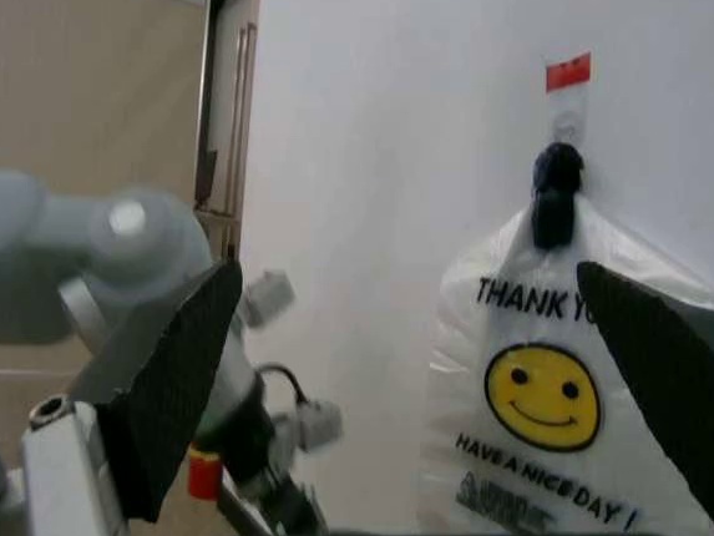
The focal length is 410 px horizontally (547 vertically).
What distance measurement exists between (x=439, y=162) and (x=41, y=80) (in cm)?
198.7

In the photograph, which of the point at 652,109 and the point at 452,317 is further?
the point at 452,317

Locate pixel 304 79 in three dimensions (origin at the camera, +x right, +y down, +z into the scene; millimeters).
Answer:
(-112, -306, 873)

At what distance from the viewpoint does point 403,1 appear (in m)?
0.674

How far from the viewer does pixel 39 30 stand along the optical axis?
1.786 meters

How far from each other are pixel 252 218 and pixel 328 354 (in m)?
0.381

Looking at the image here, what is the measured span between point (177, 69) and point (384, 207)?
1.833 meters

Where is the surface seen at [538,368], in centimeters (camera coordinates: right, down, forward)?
(20.9, 8.6, 45.8)

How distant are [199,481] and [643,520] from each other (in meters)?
1.004

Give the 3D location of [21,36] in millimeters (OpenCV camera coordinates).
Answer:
(-1442, -746, 1756)

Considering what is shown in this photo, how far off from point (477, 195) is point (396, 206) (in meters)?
0.147

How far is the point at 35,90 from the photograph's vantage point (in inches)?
70.17

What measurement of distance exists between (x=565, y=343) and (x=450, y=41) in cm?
36.6

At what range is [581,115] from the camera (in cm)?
45.9

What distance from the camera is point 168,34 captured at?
205.8cm

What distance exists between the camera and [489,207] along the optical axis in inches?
21.14

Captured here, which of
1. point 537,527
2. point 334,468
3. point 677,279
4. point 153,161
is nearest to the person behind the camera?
point 677,279

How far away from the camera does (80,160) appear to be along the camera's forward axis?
186.4 centimetres

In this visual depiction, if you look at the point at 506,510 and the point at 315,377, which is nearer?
the point at 506,510

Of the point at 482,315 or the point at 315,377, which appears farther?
the point at 315,377

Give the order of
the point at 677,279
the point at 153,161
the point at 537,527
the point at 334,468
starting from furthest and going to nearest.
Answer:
the point at 153,161 → the point at 334,468 → the point at 537,527 → the point at 677,279

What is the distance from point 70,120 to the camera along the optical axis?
1.845 metres

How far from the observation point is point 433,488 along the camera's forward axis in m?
0.545
